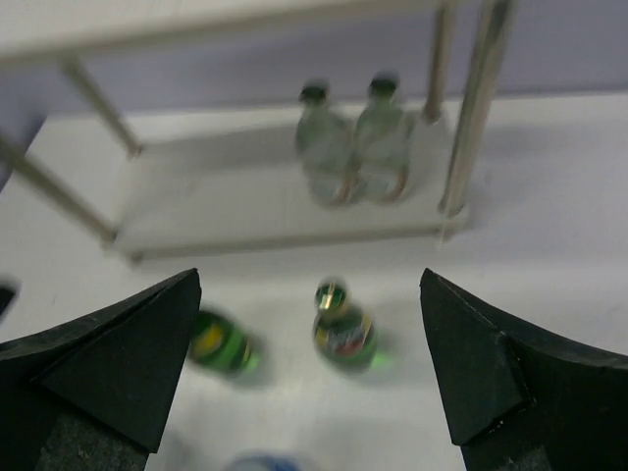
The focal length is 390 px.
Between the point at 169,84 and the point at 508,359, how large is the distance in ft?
2.460

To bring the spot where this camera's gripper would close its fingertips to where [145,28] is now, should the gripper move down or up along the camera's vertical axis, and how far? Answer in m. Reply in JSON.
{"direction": "up", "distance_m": 0.157}

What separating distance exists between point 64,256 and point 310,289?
16.03 inches

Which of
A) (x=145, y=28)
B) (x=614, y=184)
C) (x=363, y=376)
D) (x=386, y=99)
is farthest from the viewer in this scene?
(x=614, y=184)

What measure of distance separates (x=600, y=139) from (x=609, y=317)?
0.922 ft

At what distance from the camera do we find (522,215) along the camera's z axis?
527 millimetres

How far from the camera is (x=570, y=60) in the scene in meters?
0.579

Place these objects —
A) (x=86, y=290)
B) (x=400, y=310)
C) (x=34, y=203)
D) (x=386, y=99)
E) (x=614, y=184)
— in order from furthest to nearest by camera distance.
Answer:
1. (x=34, y=203)
2. (x=86, y=290)
3. (x=614, y=184)
4. (x=400, y=310)
5. (x=386, y=99)

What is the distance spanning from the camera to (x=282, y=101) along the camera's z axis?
0.702 meters

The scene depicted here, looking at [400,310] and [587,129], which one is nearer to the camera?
[400,310]

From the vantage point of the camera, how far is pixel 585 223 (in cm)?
50.8

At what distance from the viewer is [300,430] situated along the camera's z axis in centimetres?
43.5

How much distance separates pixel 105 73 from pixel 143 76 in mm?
70

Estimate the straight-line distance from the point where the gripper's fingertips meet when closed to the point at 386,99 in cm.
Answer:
26.5

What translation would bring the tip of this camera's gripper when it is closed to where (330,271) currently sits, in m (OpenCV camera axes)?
(0.017, 0.033, 0.379)

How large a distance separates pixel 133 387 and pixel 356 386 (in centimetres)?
38.8

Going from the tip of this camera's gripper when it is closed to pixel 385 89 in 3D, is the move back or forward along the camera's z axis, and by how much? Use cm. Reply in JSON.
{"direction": "forward", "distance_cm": 21.0}

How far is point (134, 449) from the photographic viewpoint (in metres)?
0.100

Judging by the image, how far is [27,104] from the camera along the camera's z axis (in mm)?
768

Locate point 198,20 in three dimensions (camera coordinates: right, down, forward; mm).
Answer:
(-82, -142, 254)

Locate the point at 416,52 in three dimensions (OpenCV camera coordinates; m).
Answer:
(0.146, -0.279, 0.591)

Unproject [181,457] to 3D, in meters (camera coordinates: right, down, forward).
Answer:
(-0.162, 0.258, 0.439)

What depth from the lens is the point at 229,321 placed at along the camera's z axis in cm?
42.9

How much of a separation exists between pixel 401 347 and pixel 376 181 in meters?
0.202

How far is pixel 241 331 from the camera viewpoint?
18.06 inches

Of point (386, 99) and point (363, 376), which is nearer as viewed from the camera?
point (386, 99)

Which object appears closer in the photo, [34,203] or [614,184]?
[614,184]
